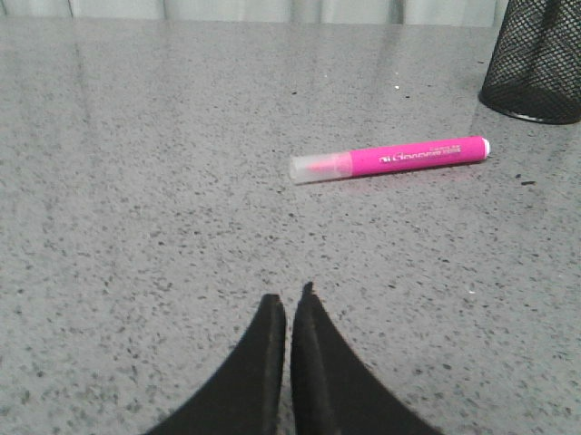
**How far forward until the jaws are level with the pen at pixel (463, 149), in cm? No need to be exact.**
Estimated 17 centimetres.

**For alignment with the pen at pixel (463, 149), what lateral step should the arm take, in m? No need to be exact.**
Roughly 0.11 metres right for the pen at pixel (463, 149).

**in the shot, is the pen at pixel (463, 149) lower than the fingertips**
No.

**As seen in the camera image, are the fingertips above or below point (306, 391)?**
In the camera image, the fingertips are above point (306, 391).

